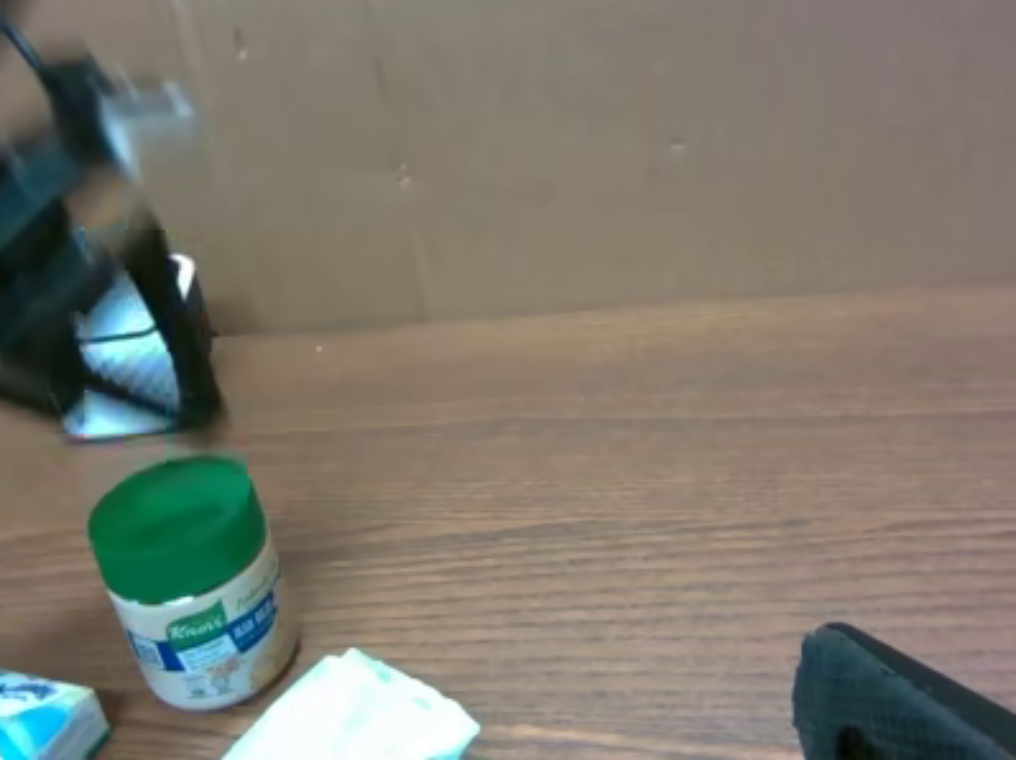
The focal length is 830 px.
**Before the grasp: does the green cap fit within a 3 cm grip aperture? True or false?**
False

